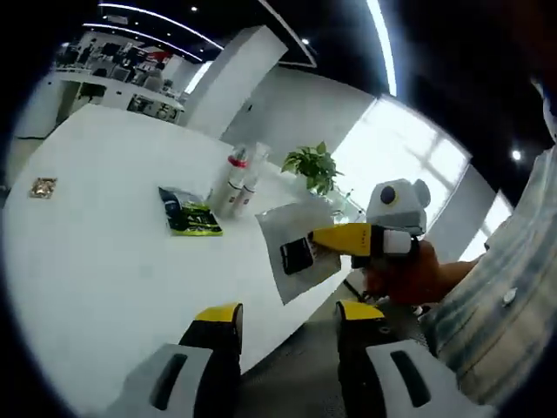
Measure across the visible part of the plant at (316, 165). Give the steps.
Physical size ≈ 30.7 cm
Opposite edges: (296, 151), (333, 177)
Apparent size = √((333 - 296)² + (177 - 151)²) = 45 px
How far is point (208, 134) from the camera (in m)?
2.622
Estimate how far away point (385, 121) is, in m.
2.217
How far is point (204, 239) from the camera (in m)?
0.311
